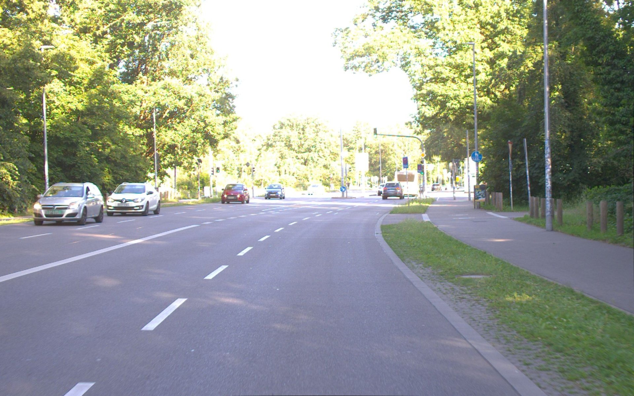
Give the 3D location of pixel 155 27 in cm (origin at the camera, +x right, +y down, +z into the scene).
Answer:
(-1089, -1132, 7730)

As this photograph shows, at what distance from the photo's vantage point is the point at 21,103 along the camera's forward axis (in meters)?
55.5

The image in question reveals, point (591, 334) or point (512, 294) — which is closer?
point (591, 334)

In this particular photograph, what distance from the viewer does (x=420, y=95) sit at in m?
74.7

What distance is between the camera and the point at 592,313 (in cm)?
1270

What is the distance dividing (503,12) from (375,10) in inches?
326

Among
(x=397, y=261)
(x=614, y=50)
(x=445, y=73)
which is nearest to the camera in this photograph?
(x=397, y=261)

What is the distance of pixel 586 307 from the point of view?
13.3 metres

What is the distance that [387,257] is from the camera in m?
22.7

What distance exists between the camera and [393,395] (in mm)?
8070

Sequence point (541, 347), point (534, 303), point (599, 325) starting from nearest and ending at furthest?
point (541, 347) < point (599, 325) < point (534, 303)

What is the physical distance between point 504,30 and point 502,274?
2265 inches

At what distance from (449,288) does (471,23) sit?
189ft

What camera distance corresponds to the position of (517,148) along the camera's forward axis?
55.7 metres

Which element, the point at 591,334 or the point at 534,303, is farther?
the point at 534,303

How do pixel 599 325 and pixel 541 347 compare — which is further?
pixel 599 325

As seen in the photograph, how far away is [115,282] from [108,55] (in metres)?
59.4

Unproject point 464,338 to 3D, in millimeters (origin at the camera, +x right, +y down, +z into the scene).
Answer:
(1459, 1396, 11018)

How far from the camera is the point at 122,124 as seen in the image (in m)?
73.9

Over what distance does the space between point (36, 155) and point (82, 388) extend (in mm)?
48444

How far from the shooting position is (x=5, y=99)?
187 ft

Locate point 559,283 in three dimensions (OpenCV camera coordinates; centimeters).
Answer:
(358, 129, 1651)

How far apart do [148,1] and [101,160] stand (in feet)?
37.5
